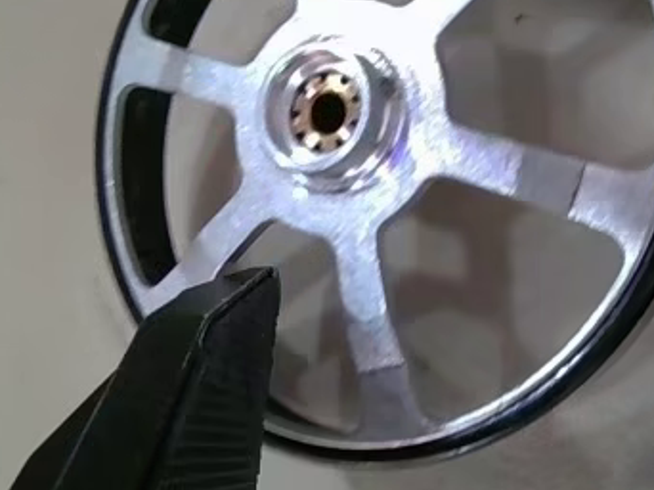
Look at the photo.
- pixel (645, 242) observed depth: 8 cm
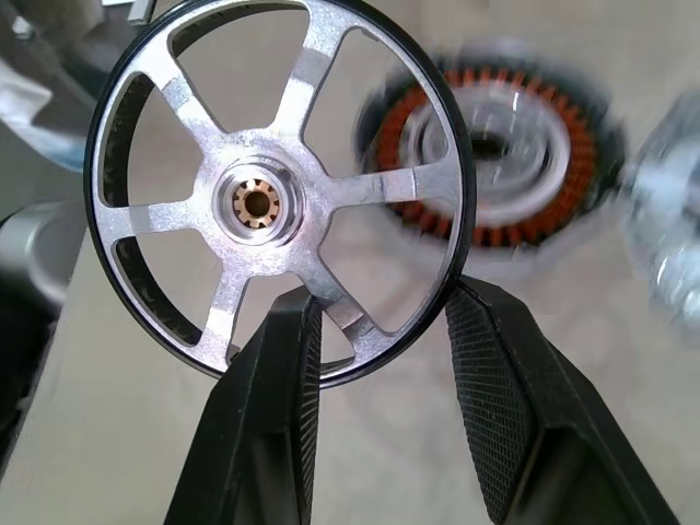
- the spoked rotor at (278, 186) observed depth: 9 cm
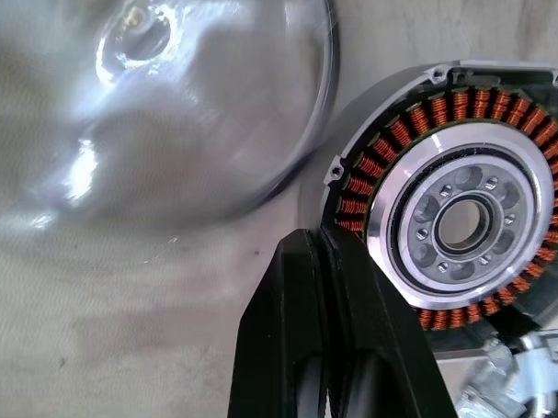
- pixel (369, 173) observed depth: 10 cm
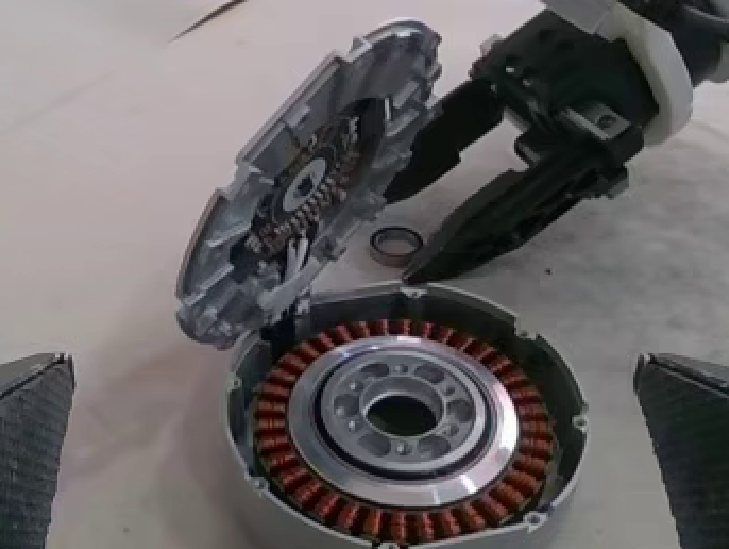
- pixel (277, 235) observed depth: 21 cm
